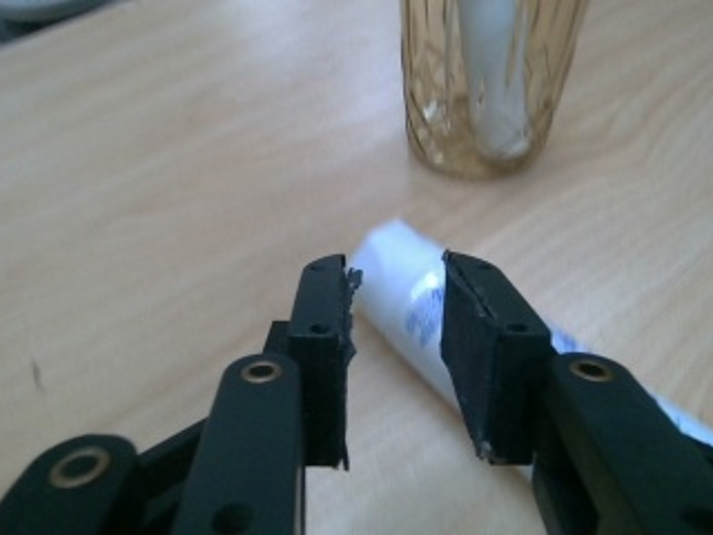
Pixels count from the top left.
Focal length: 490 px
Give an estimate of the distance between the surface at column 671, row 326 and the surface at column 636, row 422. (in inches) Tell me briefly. About 6.1 in.
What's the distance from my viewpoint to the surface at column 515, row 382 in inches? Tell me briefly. Approximately 3.1 in.
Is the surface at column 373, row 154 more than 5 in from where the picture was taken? Yes
